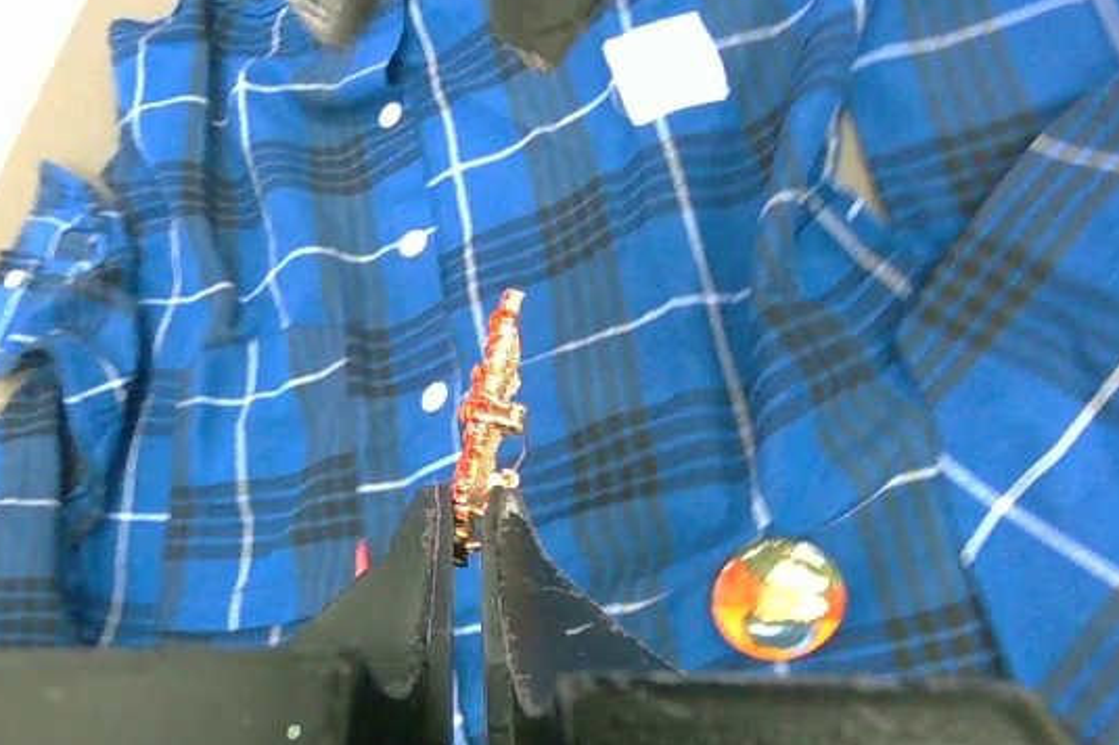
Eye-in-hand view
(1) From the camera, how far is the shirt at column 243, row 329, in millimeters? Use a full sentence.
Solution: The shirt at column 243, row 329 is at a depth of 443 mm.
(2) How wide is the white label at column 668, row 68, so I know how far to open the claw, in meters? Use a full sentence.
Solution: To grasp the white label at column 668, row 68, the gripper must open about 0.048 m.
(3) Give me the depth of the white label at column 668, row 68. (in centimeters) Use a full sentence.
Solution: In this image, the depth of the white label at column 668, row 68 is roughly 37.4 cm.
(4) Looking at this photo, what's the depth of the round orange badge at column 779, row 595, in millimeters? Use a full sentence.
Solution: From where the picture was taken, the round orange badge at column 779, row 595 is about 284 mm away.
